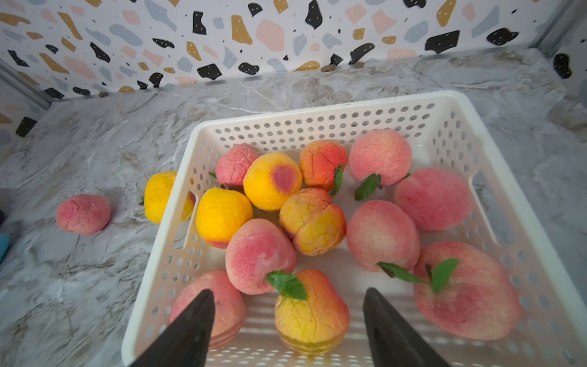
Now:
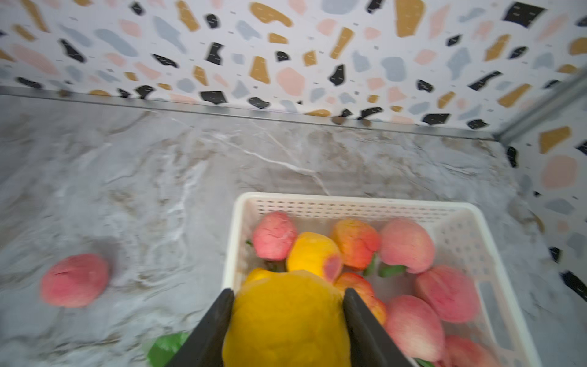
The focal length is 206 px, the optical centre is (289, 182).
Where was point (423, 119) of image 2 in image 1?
[426, 46]
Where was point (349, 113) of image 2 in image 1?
[339, 58]
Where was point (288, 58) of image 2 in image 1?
[261, 8]
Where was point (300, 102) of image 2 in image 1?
[286, 57]
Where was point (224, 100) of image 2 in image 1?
[219, 73]
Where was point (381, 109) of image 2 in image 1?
[372, 45]
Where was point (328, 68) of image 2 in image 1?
[301, 8]
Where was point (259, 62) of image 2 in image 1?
[237, 21]
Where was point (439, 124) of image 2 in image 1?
[450, 49]
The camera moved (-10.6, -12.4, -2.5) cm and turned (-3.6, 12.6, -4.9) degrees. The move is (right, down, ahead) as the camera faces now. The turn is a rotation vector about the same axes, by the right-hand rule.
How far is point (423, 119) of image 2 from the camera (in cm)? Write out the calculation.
Match in image 1: (426, 46)
Lens distortion: small, but non-square pixels can throw off triangulation
Estimated depth ≈ 46.7 cm
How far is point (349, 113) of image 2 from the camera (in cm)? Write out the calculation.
Match in image 1: (339, 58)
Lens distortion: small, but non-square pixels can throw off triangulation
Estimated depth ≈ 46.7 cm
